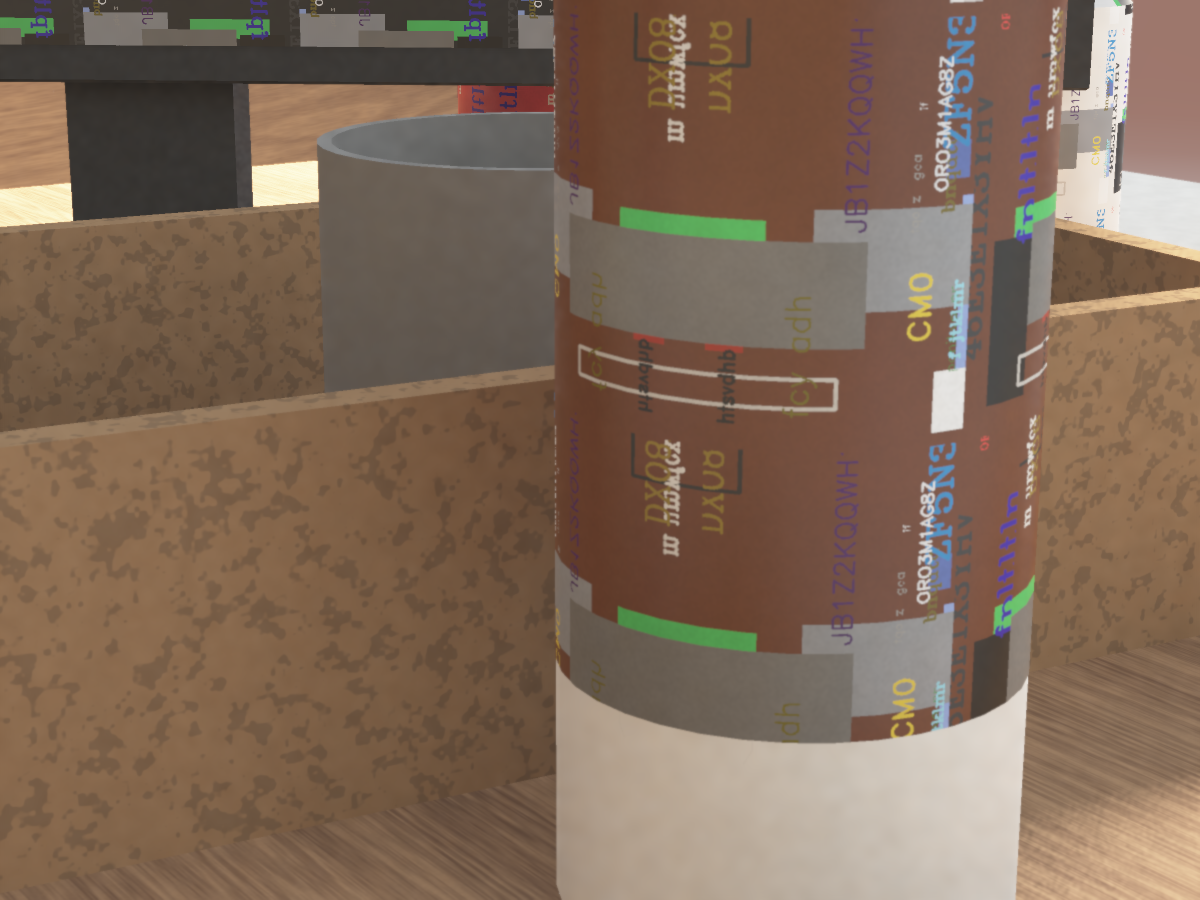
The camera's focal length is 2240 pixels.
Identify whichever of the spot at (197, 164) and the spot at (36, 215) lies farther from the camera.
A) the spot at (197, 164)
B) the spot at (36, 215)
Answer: B
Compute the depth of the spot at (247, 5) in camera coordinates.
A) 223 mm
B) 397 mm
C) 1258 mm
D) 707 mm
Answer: D
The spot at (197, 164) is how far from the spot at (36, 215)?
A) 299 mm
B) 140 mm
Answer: A
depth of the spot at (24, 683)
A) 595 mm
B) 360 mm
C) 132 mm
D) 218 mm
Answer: B
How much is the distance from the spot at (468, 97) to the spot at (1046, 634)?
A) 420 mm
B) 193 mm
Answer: A
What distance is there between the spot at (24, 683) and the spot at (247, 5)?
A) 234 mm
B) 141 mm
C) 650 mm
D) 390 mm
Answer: D
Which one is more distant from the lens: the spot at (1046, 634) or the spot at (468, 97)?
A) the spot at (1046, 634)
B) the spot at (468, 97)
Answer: B
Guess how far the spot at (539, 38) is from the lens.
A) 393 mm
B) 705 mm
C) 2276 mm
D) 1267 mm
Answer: B
